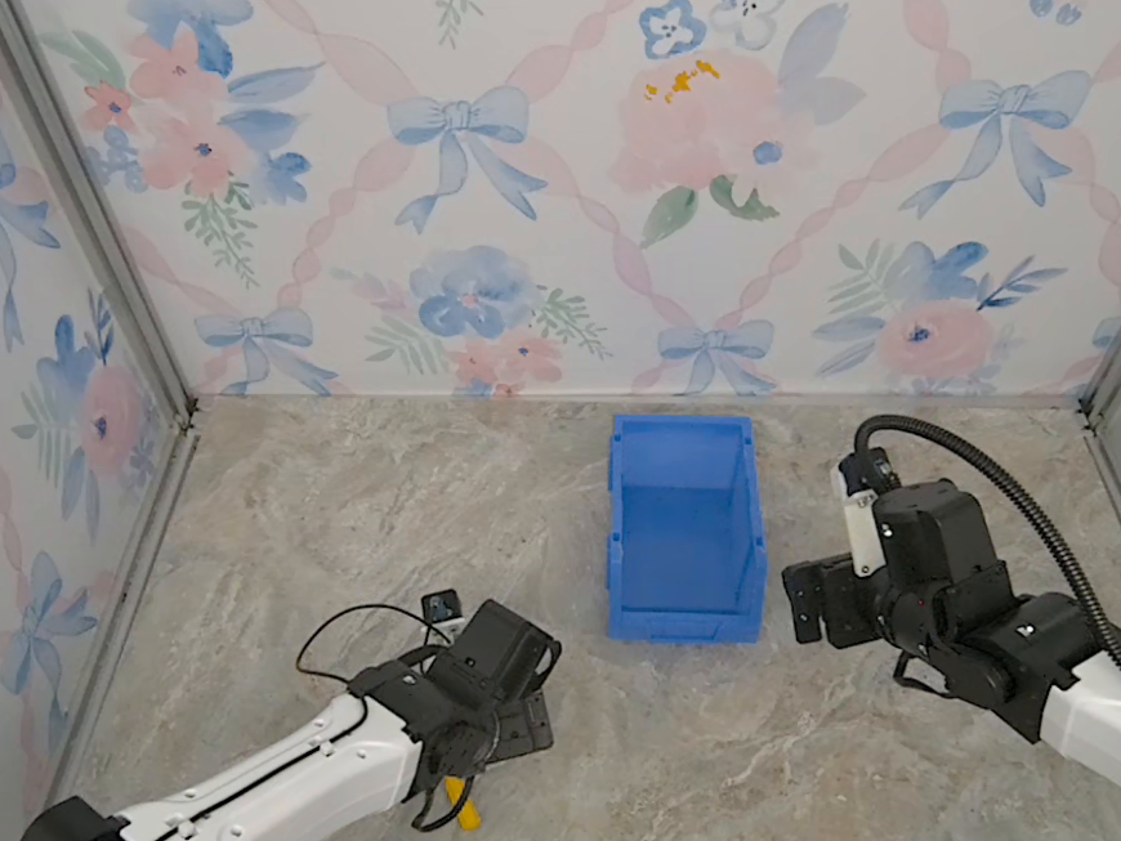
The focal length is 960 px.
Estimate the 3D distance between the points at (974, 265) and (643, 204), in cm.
39.2
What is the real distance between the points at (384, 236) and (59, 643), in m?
0.552
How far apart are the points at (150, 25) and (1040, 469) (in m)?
1.070
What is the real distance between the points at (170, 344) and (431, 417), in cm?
33.1
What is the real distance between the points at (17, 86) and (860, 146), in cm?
82.0
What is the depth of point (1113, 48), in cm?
91.6
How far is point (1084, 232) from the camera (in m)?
1.067
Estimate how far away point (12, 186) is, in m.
0.918
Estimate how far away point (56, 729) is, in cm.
98.8
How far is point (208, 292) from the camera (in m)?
1.133
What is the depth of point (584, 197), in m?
1.042
